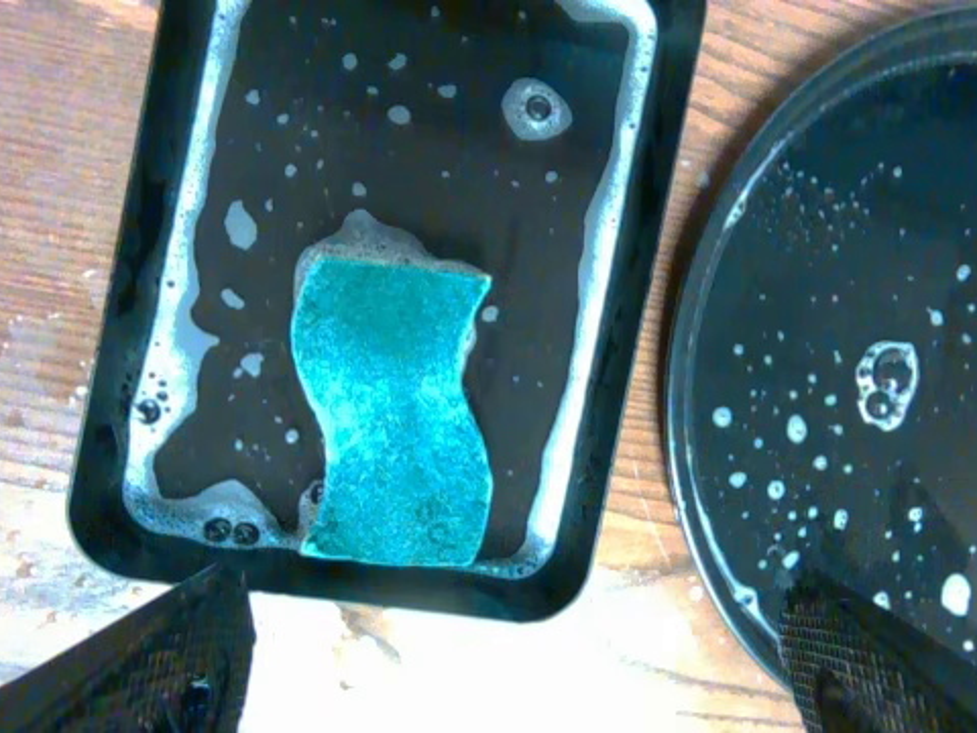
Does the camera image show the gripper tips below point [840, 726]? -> No.
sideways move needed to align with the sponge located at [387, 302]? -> Left by 5 centimetres.
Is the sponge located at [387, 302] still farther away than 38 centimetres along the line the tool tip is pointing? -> No.
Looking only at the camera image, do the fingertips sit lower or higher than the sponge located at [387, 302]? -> Lower.
